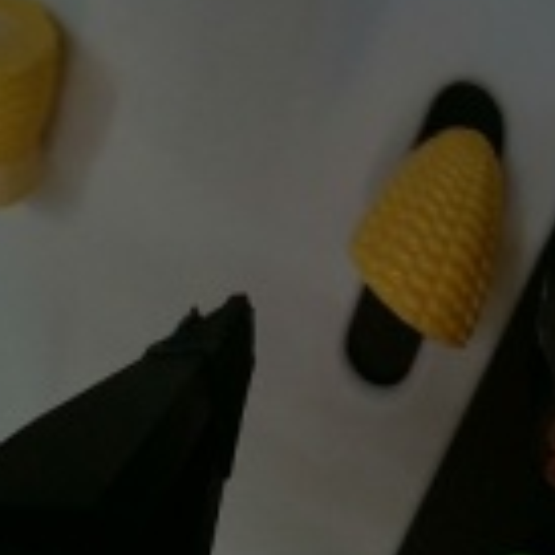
[request] Camera-to-spot at pixel (309, 544) range? Answer in a sentence.
[reply] The distance between the camera and the spot at pixel (309, 544) comes out to 24.9cm.
[request] Tell me if the spot at pixel (103, 285) is nearer to the camera than 10cm. Answer yes or no.
[reply] No.
[request] Okay, the spot at pixel (30, 184) versus the spot at pixel (342, 87): which one's closer to the camera? Answer in a sentence.
[reply] In the depth comparison of the spot at pixel (30, 184) and the spot at pixel (342, 87), the closer one is the spot at pixel (342, 87).
[request] Between the spot at pixel (257, 208) and the spot at pixel (103, 285), how far is it? Answer in a sentence.
[reply] distance from the spot at pixel (103, 285) to the spot at pixel (257, 208) is roughly 6.8cm
[request] Please tell me whether the spot at pixel (496, 135) or the spot at pixel (257, 208) is farther from the camera. Answer in a sentence.
[reply] Of the spot at pixel (496, 135) and the spot at pixel (257, 208), the more remote from the camera is the spot at pixel (257, 208).
[request] what is distance of the spot at pixel (342, 30) to the camera
Answer in a sentence.
[reply] The distance between the camera and the spot at pixel (342, 30) comes out to 18.2cm.
